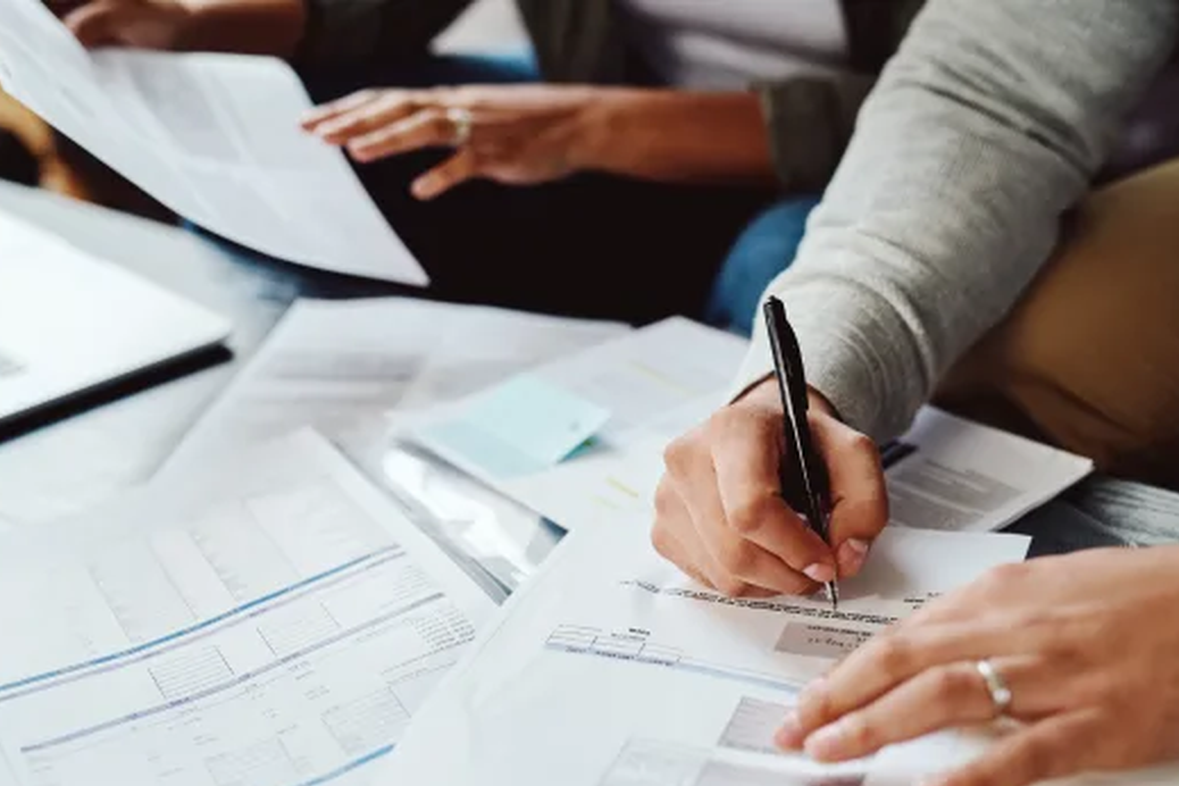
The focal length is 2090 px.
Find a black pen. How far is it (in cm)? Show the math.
Location: (798, 432)
Edges: (775, 298), (834, 607)
Size in pixels = √((834 - 775)² + (607 - 298)²) = 315 px
Actual size ≈ 12.7 cm
Depth = focal length × actual size / size in pixels = 2090 × 12.7 / 315 = 84.3 cm
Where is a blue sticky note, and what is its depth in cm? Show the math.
Location: (516, 428)
Edges: (421, 439), (609, 414)
Size in pixels = √((609 - 421)² + (439 - 414)²) = 190 px
Actual size ≈ 9.1 cm
Depth = focal length × actual size / size in pixels = 2090 × 9.1 / 190 = 100.1 cm
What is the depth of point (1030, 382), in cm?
103.6
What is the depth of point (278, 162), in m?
1.084
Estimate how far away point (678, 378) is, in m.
1.051
